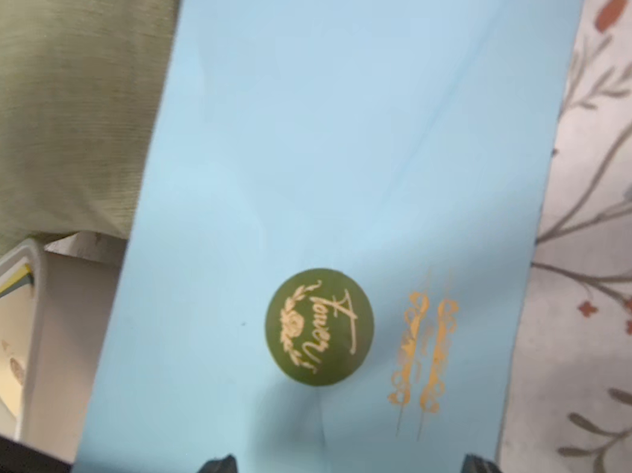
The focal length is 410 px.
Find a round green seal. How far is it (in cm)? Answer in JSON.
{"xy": [319, 333], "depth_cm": 11.2}
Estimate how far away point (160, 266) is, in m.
0.107
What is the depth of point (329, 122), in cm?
11.2
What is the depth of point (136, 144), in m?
0.160
